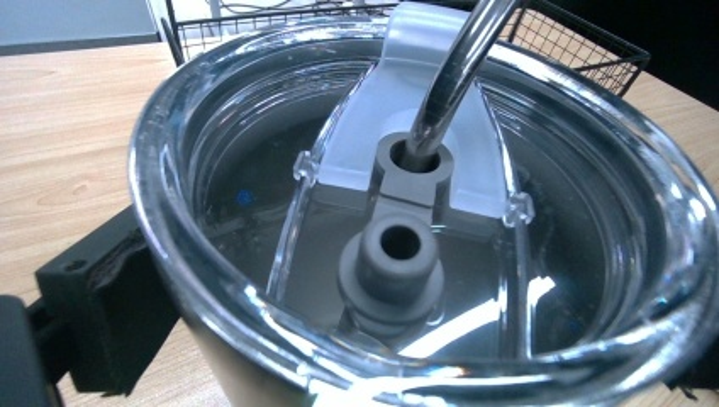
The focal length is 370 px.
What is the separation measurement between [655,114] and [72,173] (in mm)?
555

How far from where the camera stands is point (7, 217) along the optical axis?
22.7 cm

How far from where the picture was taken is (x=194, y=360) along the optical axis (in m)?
0.184

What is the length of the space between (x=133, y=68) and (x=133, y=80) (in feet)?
0.070

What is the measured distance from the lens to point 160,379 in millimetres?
178

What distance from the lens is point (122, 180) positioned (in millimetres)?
257

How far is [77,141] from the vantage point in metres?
0.278

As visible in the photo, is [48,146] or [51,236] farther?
[48,146]

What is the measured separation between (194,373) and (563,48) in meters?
0.566

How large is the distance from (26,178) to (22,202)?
2.3 cm

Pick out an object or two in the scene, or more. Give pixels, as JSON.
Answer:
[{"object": "lidded tumbler", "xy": [406, 221]}]

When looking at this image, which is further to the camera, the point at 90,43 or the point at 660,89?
the point at 90,43

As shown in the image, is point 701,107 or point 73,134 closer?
point 73,134

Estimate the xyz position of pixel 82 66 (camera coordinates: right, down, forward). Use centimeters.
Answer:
(-26.1, -12.9, 34.4)

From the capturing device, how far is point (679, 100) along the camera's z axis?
43.3cm

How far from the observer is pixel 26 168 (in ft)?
0.835

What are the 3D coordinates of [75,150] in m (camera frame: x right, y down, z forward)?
(-0.212, -0.040, 0.272)

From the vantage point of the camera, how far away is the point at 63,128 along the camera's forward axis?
28.6 centimetres
